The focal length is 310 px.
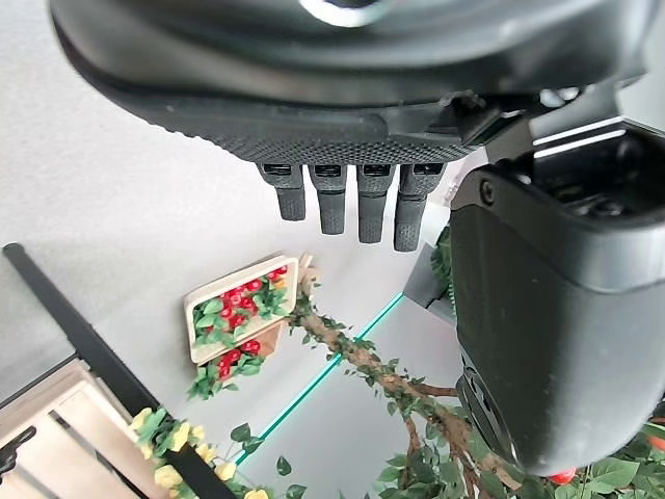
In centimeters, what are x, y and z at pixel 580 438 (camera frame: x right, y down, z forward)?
(4.7, 3.6, 6.4)

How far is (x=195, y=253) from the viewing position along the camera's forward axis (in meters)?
0.954

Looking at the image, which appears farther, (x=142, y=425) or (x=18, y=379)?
(x=18, y=379)

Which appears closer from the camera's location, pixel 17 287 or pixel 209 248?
pixel 17 287

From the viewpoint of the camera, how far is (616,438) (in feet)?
0.210

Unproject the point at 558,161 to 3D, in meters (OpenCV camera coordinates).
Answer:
(0.037, -0.018, 0.056)

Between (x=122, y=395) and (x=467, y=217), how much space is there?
1.796 feet

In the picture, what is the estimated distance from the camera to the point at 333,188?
5.92 inches

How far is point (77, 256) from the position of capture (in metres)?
0.695

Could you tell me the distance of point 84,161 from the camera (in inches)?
24.47

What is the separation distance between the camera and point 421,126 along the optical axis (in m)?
0.065

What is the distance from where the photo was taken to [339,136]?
2.58 inches

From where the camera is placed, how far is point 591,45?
0.141 feet

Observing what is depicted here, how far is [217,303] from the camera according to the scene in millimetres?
1084

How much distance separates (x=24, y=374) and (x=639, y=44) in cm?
108.7

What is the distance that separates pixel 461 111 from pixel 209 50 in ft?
0.159

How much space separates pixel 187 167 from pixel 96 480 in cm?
65.7

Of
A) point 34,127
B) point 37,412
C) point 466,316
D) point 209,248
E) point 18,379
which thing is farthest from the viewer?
point 209,248

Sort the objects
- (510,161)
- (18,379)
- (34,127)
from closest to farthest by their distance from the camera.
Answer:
(510,161) → (34,127) → (18,379)

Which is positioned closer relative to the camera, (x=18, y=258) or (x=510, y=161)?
(x=510, y=161)

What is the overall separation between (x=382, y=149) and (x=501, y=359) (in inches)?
2.37

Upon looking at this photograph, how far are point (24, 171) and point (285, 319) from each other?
1028mm

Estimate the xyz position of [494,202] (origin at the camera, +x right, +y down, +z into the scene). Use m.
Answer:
(0.030, -0.012, 0.065)
